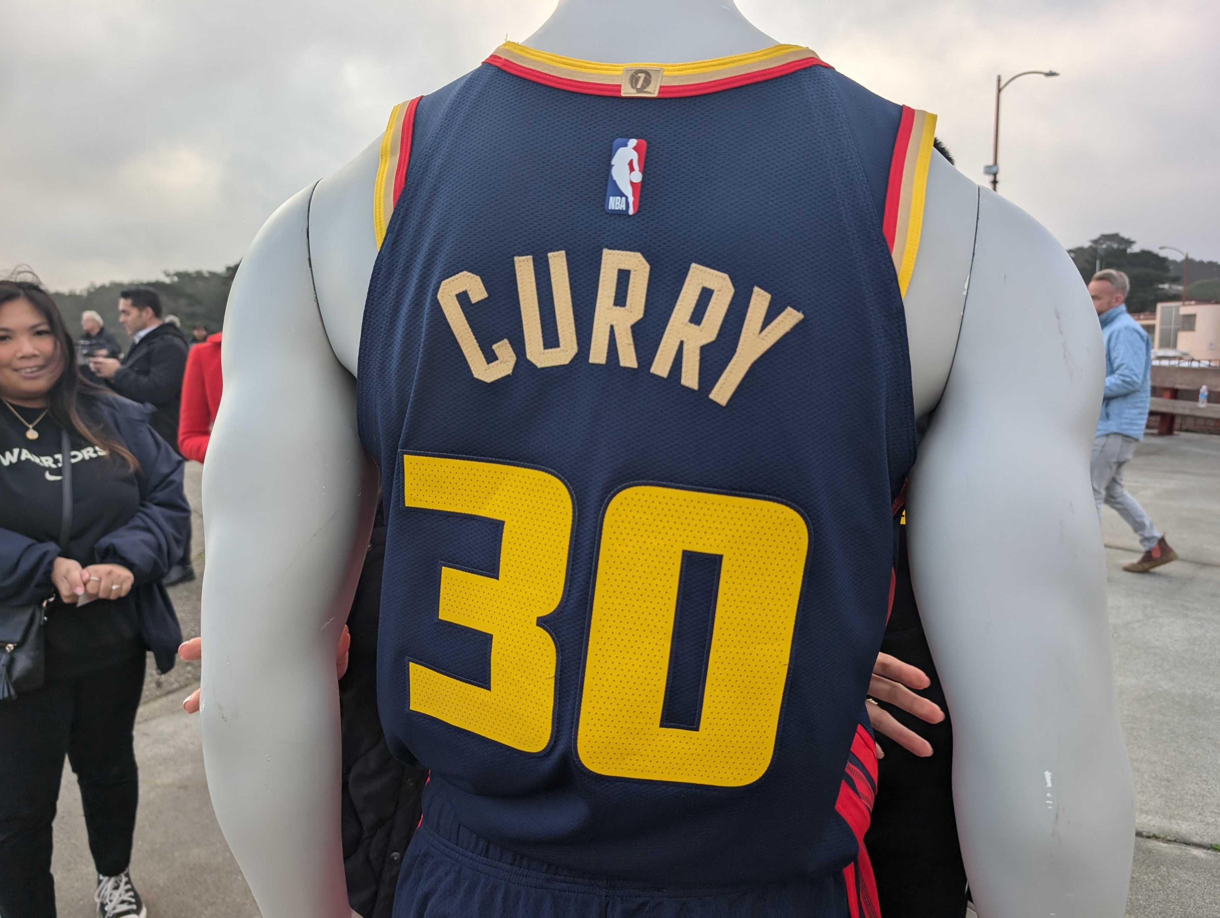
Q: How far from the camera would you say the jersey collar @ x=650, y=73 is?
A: Roughly 0.864 m.
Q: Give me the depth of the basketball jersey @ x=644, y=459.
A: Roughly 0.836 m.
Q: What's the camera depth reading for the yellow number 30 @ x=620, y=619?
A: Roughly 0.853 m.
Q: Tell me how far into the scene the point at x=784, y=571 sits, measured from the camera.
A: Roughly 0.841 m.
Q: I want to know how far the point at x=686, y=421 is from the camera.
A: Roughly 0.834 m.
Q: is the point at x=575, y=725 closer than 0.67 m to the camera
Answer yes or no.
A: No.
